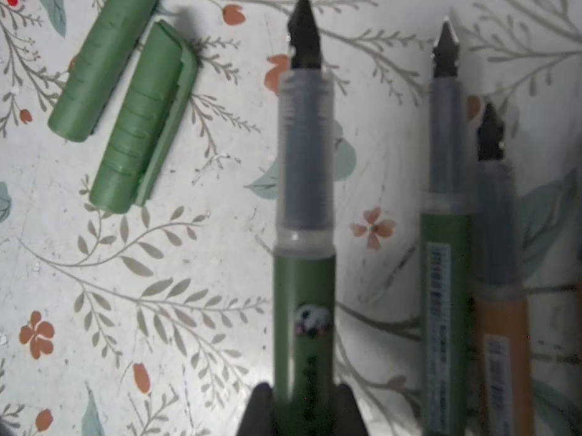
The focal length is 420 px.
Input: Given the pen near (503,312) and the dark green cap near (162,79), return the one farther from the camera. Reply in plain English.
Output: Probably the dark green cap.
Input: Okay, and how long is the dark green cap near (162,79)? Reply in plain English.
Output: It measures roughly 5.5 cm.
